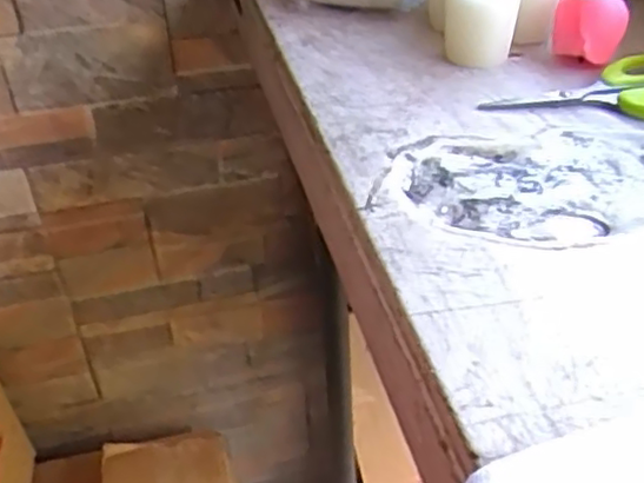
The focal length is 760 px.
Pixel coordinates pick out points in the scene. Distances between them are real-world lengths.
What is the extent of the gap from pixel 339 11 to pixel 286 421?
634mm

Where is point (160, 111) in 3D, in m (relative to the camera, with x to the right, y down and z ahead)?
(-0.143, -0.116, 0.693)

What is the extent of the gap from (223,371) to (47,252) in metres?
0.251

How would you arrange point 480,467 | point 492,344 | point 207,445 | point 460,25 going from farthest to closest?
1. point 207,445
2. point 460,25
3. point 492,344
4. point 480,467

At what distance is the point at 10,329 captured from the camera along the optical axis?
0.786 m

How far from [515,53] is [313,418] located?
64.0cm

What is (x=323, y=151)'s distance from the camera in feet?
1.164

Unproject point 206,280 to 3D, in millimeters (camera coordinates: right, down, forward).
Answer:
(-121, 42, 813)

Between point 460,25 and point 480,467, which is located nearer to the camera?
point 480,467

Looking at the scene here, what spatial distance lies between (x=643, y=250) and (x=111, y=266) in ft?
1.975

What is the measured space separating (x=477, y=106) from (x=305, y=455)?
769 mm

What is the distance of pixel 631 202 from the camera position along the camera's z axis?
0.305 m

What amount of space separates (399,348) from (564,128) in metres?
0.149

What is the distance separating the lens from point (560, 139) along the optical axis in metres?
0.343

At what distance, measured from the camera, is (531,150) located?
0.338 m

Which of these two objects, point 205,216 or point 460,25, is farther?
point 205,216

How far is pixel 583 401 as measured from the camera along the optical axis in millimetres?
219

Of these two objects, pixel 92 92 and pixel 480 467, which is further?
pixel 92 92

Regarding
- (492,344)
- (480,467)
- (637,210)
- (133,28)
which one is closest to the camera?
(480,467)

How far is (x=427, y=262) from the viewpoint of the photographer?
27.8 centimetres

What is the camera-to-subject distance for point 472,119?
1.177ft

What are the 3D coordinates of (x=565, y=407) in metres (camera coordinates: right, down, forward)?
(0.071, 0.048, 0.219)

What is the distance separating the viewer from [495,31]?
0.382 meters
